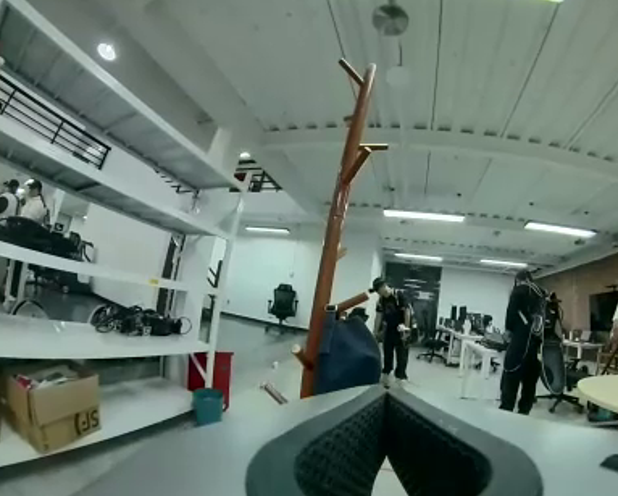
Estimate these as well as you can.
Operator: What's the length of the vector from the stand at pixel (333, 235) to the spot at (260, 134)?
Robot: approx 106.6 inches
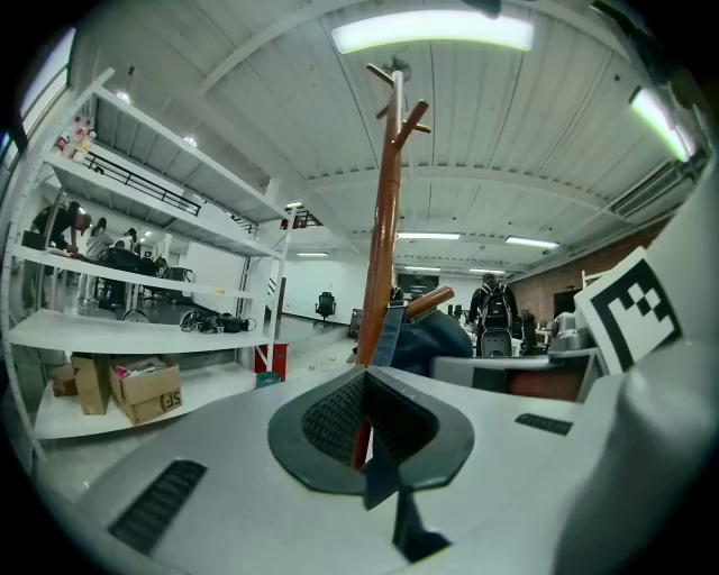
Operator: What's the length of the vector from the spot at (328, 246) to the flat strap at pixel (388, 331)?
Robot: approx 199.2 inches
